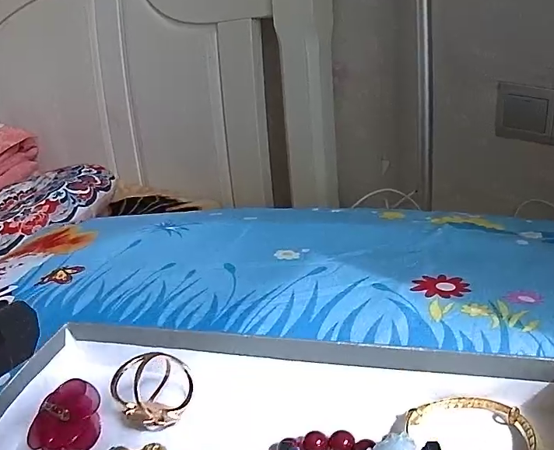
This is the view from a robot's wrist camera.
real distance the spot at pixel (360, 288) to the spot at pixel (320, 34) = 527 mm
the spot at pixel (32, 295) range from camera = 396 mm
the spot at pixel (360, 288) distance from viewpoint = 334 mm
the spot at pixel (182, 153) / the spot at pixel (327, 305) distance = 703 mm
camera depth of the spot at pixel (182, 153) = 952 mm
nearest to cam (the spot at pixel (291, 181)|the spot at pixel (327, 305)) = the spot at pixel (327, 305)
